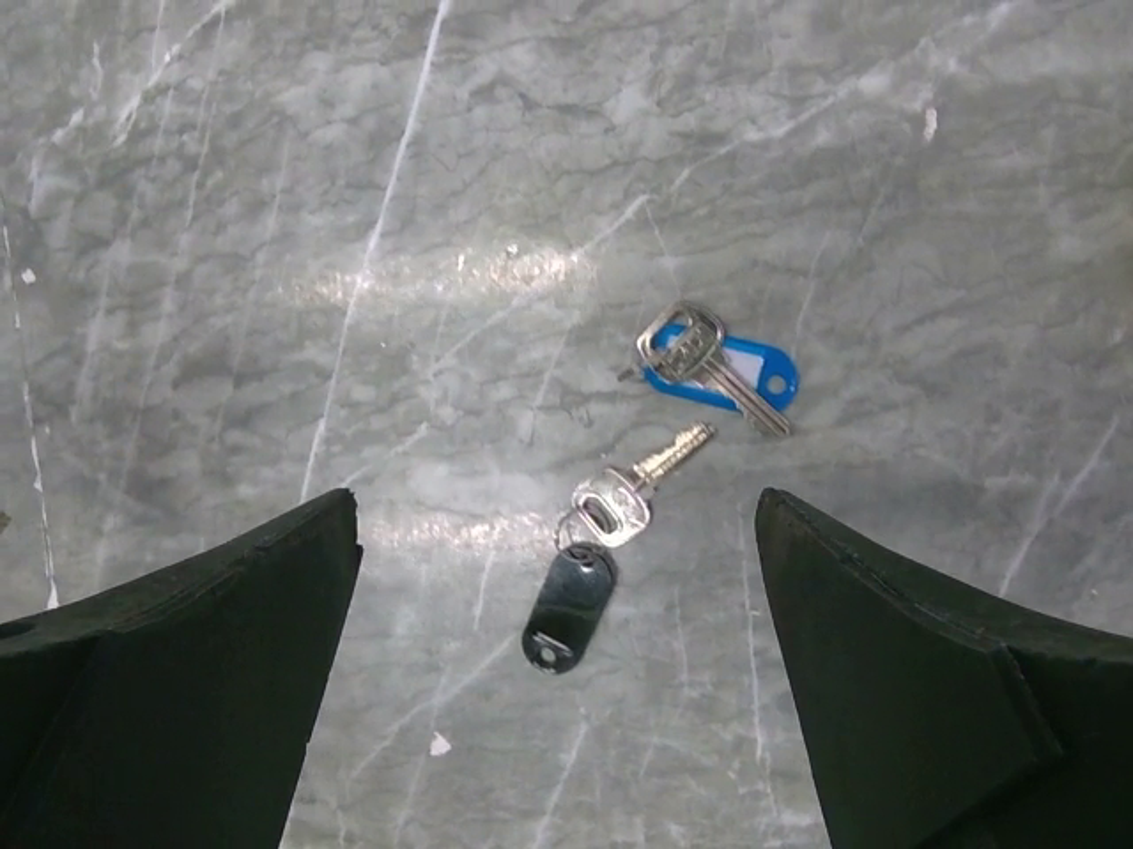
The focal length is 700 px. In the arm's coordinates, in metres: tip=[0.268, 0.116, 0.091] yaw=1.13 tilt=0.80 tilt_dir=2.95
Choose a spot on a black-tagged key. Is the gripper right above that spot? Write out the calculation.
Black-tagged key: pixel (611, 508)
Spot straight below the gripper: (627, 450)
Offset right in the picture ≈ -0.005 m
Offset up in the picture ≈ -0.019 m
Picture right, in the arm's axes = (cos(yaw), sin(yaw)) = (cos(1.13), sin(1.13)) = (0.427, 0.904)
Picture up, in the arm's axes = (-sin(yaw), cos(yaw)) = (-0.904, 0.427)
Move = offset right × picture right + offset up × picture up = -0.005 × (0.427, 0.904) + (-0.019) × (-0.904, 0.427) = (0.015, -0.013) m
Goal = tip + move = (0.268, 0.116) + (0.015, -0.013) = (0.283, 0.103) m
Distance to move = √(0.015² + (-0.013)²) = 0.01985 m
Lined up (within 0.02 m)? 0.01985 < 0.02, so yes
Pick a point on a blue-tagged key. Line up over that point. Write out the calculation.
Blue-tagged key: pixel (717, 367)
Spot straight below the gripper: (627, 450)
Offset right in the picture ≈ 0.028 m
Offset up in the picture ≈ 0.028 m
Picture right, in the arm's axes = (cos(yaw), sin(yaw)) = (cos(1.13), sin(1.13)) = (0.427, 0.904)
Picture up, in the arm's axes = (-sin(yaw), cos(yaw)) = (-0.904, 0.427)
Move = offset right × picture right + offset up × picture up = 0.028 × (0.427, 0.904) + 0.028 × (-0.904, 0.427) = (-0.013, 0.037) m
Goal = tip + move = (0.268, 0.116) + (-0.013, 0.037) = (0.255, 0.153) m
Distance to move = √((-0.013)² + 0.037²) = 0.039 m
Lined up before moving (within 0.02 m)? 0.039 ≥ 0.02, so no
